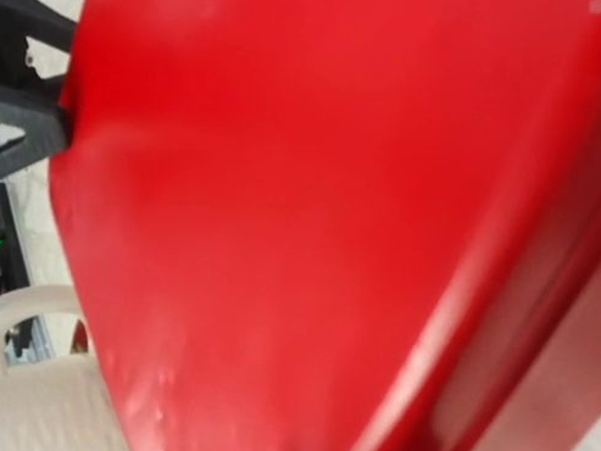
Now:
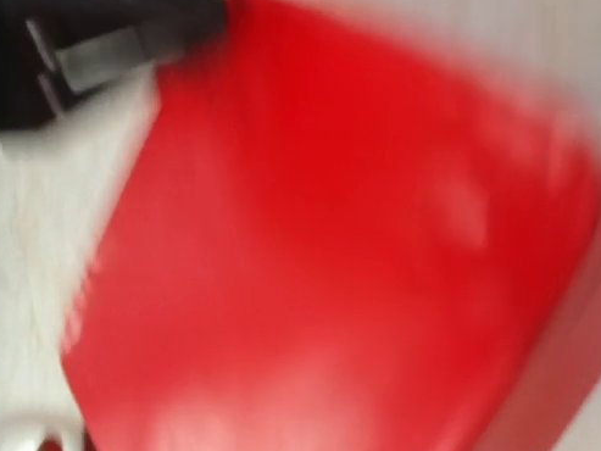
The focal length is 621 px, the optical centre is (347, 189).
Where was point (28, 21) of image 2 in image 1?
out of view
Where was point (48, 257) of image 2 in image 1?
hidden
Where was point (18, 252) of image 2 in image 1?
hidden
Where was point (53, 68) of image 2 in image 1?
out of view
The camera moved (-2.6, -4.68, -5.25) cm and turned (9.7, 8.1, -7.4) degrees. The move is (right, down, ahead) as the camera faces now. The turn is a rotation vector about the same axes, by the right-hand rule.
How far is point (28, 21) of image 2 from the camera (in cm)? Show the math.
In image 1: out of view, so can't triangulate
Estimated depth ≈ 16.8 cm
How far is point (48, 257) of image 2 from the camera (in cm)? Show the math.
In image 1: hidden, so can't triangulate
Estimated depth ≈ 45.0 cm
